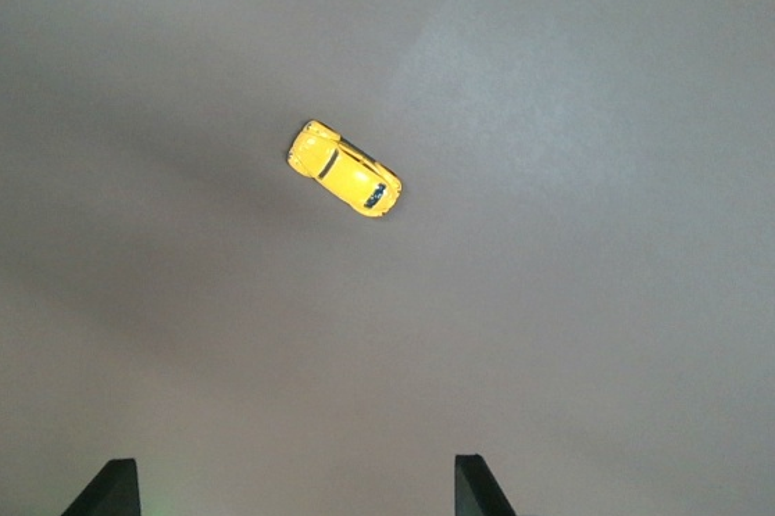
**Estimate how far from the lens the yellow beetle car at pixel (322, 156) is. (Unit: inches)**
Relative to the camera, the yellow beetle car at pixel (322, 156) sits at a depth of 18.2 in.

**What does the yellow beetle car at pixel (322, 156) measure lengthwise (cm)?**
The maximum extent of the yellow beetle car at pixel (322, 156) is roughly 10.4 cm.

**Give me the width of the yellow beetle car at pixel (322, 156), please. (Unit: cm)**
To fit around the yellow beetle car at pixel (322, 156), the fingers should spread 4.5 cm.

